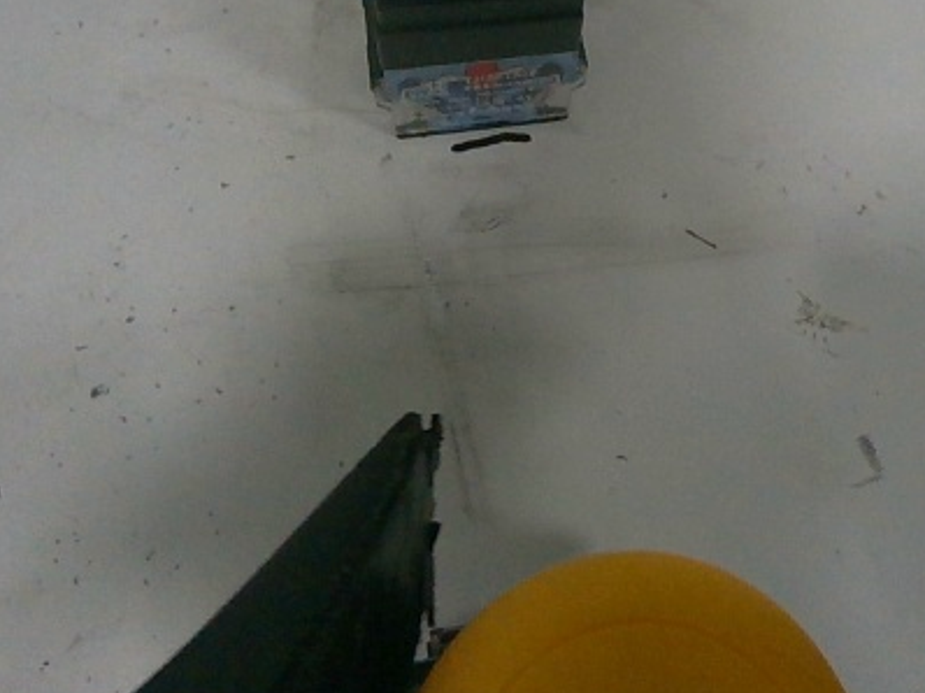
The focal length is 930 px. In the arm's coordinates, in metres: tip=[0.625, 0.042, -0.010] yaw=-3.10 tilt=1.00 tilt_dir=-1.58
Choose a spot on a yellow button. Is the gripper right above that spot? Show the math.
Yellow button: at (633, 666)
Going straight down, the gripper lands at: (610, 503)
Error right in the image ≈ -0.006 m, after correcting for the viewing angle (in raw pixels, the point is right of the landing spot)
Error up in the image ≈ -0.025 m
Image right, in the arm's axes = (cos(yaw), sin(yaw)) = (cos(-3.10), sin(-3.10)) = (-0.999, -0.042)
Image up, in the arm's axes = (-sin(yaw), cos(yaw)) = (0.042, -0.999)
Move = error right · image right + error up · image up = -0.006 · (-0.999, -0.042) + (-0.025) · (0.042, -0.999) = (0.005, 0.025) m
New position = tip + move = (0.625, 0.042) + (0.005, 0.025) = (0.630, 0.067) m
Length of the move = √(0.005² + 0.025²) = 0.025 m
Lined up (within 0.02 m)? 0.025 ≥ 0.02, so no
